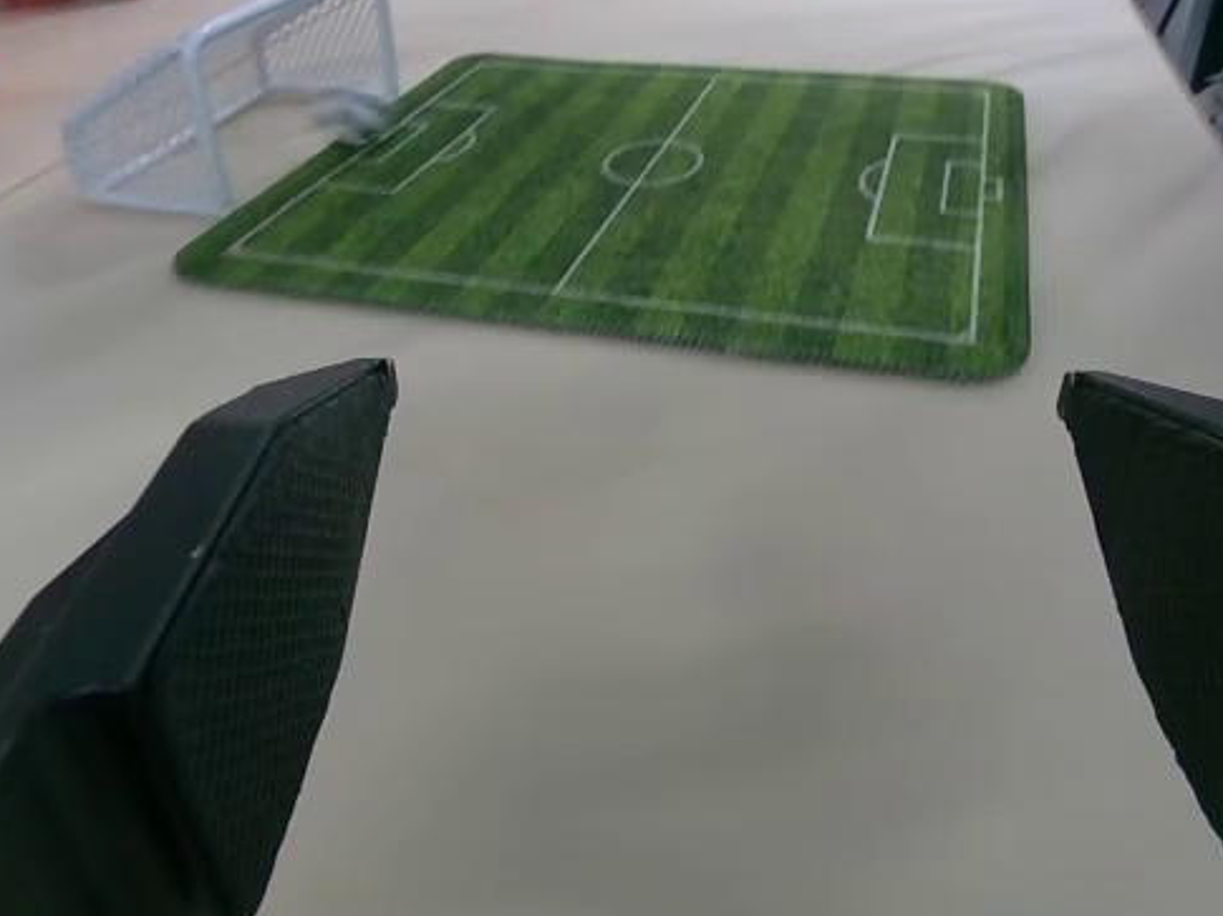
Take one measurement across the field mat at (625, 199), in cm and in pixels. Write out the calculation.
Real size ≈ 22.9 cm
Edges: (292, 169), (1028, 236)
Size in pixels = √((1028 − 292)² + (236 − 169)²) = 739 px
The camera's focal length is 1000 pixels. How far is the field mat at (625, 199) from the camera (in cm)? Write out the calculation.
Distance = focal length × real size ÷ size in pixels = 1000 × 22.9 ÷ 739 = 31.0 cm
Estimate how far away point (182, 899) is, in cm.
6.3
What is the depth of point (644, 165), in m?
0.317
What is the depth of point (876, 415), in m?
0.209
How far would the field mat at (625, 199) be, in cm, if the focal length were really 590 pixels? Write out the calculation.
Distance = focal length × real size ÷ size in pixels = 590 × 22.9 ÷ 739 = 18.3 cm
